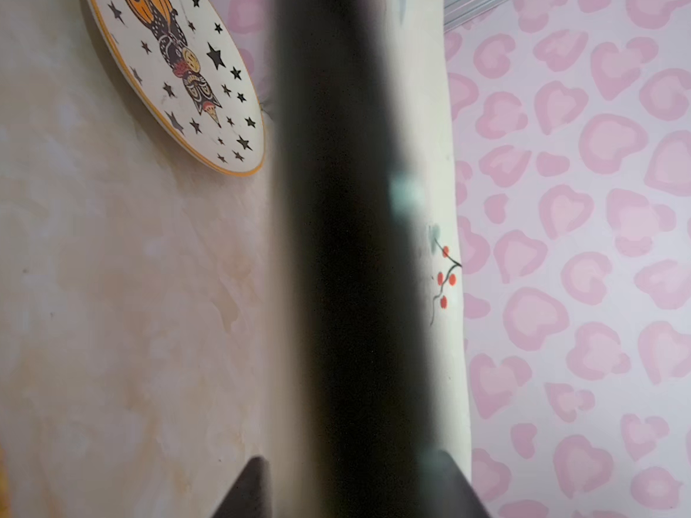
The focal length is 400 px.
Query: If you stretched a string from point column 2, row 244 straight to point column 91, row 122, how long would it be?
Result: Roughly 0.105 m in a straight line.
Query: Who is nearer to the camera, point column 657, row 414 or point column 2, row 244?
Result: That would be point column 2, row 244.
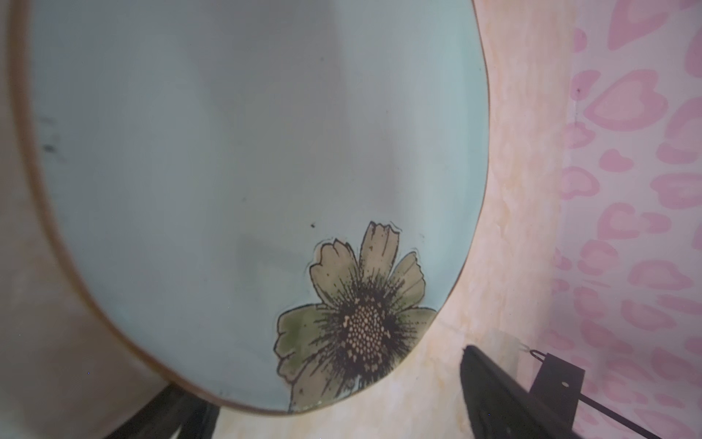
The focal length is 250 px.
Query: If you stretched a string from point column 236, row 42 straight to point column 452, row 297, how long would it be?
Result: Roughly 0.224 m in a straight line.
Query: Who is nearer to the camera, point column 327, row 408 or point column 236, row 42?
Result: That would be point column 236, row 42.
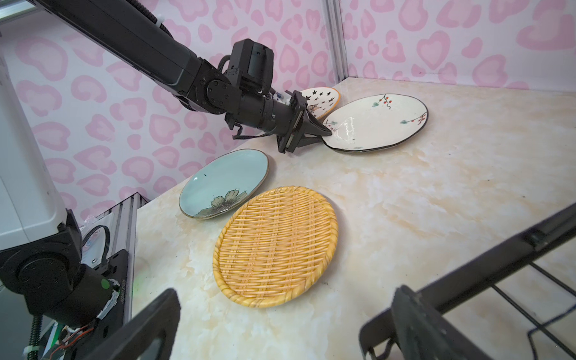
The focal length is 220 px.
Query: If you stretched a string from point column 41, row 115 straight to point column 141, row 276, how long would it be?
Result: Roughly 0.400 m in a straight line.
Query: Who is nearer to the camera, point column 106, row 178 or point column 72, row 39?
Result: That would be point column 72, row 39.
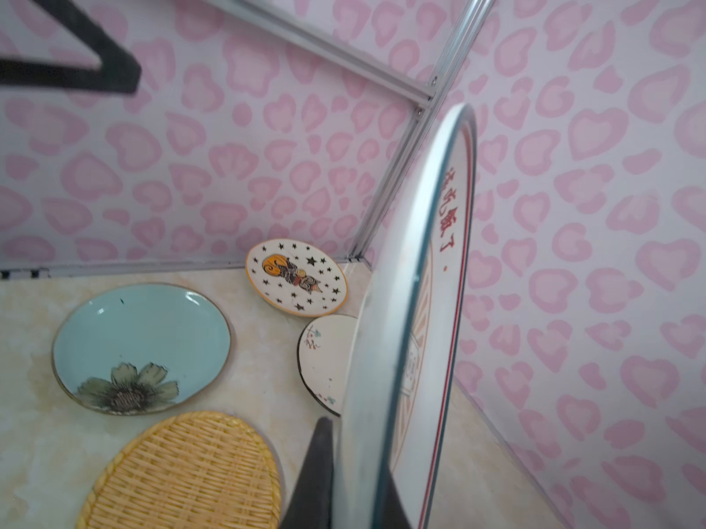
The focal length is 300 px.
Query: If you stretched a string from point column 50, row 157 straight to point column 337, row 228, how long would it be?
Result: Roughly 0.544 m in a straight line.
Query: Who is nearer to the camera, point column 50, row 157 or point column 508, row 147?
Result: That would be point column 50, row 157.
